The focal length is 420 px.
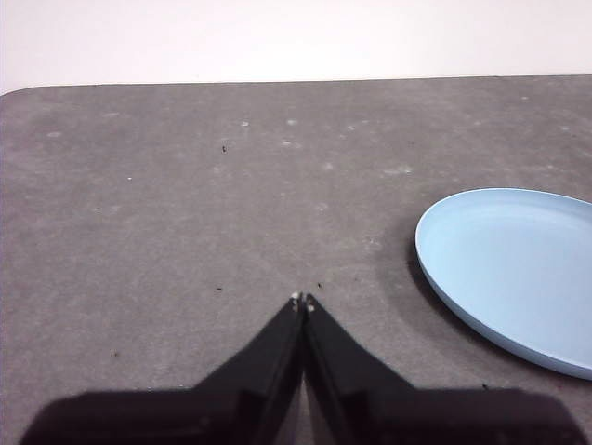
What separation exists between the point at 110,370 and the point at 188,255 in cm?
11.0

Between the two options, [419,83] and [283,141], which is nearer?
[283,141]

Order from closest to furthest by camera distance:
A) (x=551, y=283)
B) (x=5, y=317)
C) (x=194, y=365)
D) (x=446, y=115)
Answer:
(x=194, y=365)
(x=5, y=317)
(x=551, y=283)
(x=446, y=115)

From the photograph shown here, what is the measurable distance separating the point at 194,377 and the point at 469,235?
0.25 m

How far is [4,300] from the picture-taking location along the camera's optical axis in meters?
0.29

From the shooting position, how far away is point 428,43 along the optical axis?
75.4 cm

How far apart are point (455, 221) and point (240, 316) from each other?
0.668 ft

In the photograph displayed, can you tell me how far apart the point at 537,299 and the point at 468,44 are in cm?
61.8

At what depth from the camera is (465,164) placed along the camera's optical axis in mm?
488

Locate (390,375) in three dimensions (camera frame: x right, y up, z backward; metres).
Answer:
(0.019, -0.030, -0.084)

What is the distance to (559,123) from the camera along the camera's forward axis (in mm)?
603

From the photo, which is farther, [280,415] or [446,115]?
[446,115]

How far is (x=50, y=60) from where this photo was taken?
0.69 metres

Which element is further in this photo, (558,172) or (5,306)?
(558,172)

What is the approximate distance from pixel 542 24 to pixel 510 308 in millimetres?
697

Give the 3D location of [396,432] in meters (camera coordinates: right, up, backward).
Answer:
(0.012, -0.026, -0.052)

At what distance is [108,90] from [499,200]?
1.987 feet

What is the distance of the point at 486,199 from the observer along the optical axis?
0.38 meters

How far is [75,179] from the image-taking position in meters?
0.44

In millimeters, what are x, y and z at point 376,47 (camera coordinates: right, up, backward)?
(143, 308, -747)

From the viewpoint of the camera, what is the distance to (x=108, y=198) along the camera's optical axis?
407mm

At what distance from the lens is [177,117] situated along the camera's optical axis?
59.6cm

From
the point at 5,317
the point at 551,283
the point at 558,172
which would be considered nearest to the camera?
the point at 5,317
